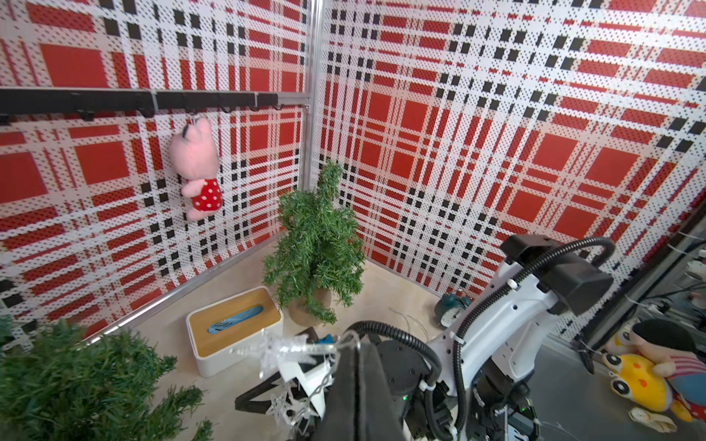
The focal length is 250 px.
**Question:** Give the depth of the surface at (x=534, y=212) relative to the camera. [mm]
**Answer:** 669 millimeters

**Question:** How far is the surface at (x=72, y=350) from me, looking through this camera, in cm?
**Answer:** 22.6 centimeters

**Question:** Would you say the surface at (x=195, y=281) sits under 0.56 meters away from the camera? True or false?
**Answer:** false

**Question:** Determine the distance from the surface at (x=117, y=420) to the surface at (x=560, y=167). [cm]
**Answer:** 88.3 centimeters

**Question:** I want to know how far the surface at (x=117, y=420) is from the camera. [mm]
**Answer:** 254 millimeters

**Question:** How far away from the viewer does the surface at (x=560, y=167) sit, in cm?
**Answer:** 61.0 centimeters

